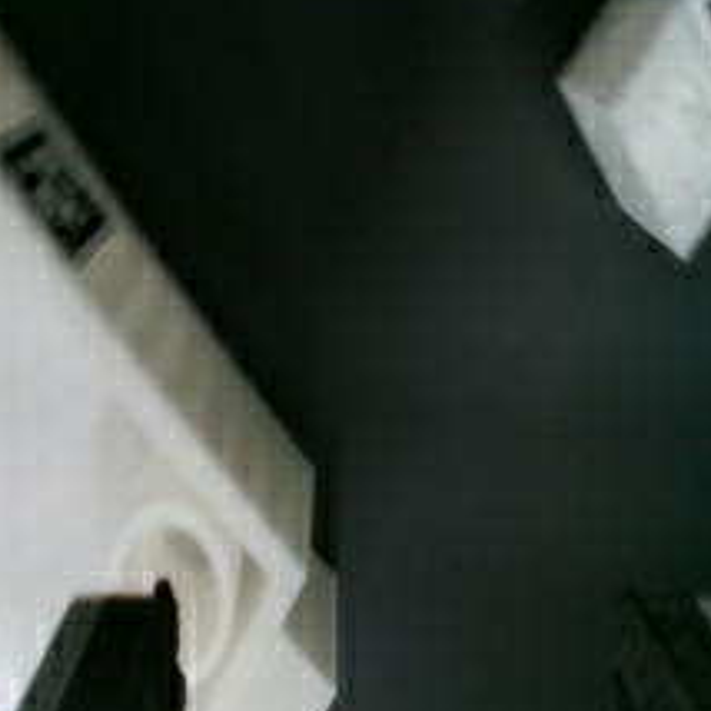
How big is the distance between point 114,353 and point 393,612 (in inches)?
4.03

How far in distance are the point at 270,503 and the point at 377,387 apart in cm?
4.0

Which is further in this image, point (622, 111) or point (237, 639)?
point (237, 639)

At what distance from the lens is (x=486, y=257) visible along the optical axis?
154mm

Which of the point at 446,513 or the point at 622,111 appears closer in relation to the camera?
the point at 622,111

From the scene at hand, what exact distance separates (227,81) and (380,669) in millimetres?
119

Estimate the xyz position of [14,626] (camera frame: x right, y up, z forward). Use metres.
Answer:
(-0.109, -0.049, 0.169)

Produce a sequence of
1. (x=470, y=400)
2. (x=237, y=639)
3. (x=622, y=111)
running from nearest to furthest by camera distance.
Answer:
(x=622, y=111) → (x=237, y=639) → (x=470, y=400)

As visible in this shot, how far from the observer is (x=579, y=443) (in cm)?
16.8

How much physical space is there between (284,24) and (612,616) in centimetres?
15.4

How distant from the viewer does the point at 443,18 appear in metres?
0.14

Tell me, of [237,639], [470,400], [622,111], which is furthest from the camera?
[470,400]

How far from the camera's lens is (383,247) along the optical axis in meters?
0.15

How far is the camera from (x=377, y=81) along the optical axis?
0.14m

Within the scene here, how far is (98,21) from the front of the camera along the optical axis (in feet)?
0.45

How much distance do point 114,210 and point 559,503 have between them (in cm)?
14.4

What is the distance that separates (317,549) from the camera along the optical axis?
0.17 metres

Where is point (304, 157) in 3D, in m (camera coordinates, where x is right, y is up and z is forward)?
(-0.014, 0.031, 0.146)

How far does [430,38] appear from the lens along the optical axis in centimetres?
14.1

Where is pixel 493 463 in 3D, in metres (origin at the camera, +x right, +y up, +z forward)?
(0.044, -0.020, 0.168)

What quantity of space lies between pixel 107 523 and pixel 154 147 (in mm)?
66

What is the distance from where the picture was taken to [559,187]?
0.15 m

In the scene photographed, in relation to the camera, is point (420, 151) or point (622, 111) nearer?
point (622, 111)
